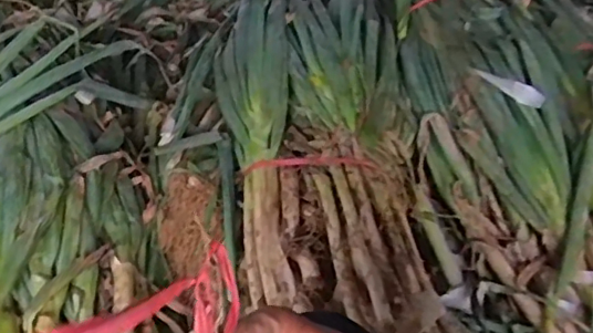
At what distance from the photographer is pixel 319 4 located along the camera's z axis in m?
1.215

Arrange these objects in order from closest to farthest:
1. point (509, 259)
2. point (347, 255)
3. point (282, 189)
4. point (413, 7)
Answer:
point (347, 255) < point (282, 189) < point (509, 259) < point (413, 7)

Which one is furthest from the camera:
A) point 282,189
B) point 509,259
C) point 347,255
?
point 509,259

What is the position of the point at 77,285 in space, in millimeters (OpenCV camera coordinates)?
(-299, 164, 832)

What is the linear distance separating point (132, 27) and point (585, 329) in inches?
48.28

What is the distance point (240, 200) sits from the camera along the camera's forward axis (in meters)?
1.010

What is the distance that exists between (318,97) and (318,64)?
0.082 metres

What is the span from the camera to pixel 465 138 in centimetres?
112.2

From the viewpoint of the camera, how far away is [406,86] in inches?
46.44

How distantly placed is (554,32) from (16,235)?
118.2 cm

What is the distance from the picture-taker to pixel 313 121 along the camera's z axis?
1.019 metres

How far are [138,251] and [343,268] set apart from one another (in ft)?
1.059

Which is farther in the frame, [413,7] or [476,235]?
[413,7]

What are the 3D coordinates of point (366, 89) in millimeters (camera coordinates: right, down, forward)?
(121, -134, 1072)

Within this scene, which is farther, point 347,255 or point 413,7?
point 413,7

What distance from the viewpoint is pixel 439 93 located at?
1.167m

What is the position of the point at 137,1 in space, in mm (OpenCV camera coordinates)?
(-487, -506, 1847)

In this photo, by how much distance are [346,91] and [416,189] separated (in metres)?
0.204

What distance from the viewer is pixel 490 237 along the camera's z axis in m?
1.072

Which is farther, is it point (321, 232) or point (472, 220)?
point (472, 220)

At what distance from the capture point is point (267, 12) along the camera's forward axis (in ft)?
3.954

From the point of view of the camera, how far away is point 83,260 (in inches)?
33.24

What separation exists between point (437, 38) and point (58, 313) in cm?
87.7
